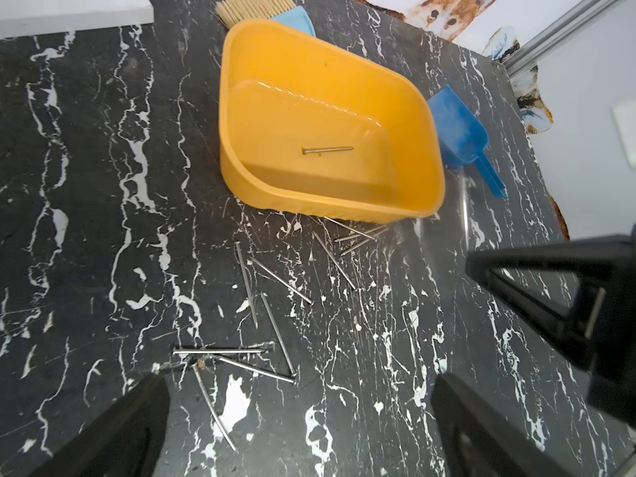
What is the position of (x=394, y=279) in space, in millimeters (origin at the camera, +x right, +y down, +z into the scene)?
(88, 44, 333)

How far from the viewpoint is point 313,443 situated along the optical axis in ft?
0.808

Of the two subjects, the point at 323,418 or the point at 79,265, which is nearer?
the point at 79,265

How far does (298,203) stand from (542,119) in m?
0.662

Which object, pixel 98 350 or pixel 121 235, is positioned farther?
pixel 121 235

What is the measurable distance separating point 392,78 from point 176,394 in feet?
1.158

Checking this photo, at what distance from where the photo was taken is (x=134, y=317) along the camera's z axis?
203mm

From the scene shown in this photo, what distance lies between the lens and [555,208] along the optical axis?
596 millimetres

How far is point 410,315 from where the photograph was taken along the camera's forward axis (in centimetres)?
33.1

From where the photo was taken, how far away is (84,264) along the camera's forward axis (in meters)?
0.195

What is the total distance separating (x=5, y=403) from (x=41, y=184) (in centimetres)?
13.6

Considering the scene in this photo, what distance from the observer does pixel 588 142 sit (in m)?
0.566

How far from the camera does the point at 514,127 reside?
57.2cm

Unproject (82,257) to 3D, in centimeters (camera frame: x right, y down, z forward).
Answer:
(-17.3, 1.3, 19.6)

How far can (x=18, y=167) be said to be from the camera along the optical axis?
0.617 feet

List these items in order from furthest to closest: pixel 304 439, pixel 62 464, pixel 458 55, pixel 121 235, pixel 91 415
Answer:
pixel 458 55 → pixel 304 439 → pixel 121 235 → pixel 91 415 → pixel 62 464

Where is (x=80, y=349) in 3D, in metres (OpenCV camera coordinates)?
(-0.163, 0.071, 0.184)

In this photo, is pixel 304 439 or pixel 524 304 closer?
pixel 524 304

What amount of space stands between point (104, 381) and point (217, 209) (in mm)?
145

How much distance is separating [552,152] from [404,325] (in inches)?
21.62

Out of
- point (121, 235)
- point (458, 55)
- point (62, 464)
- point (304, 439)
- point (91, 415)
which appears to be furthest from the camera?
point (458, 55)

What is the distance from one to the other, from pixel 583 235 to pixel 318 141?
57.9 cm

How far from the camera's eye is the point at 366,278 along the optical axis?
31.4cm
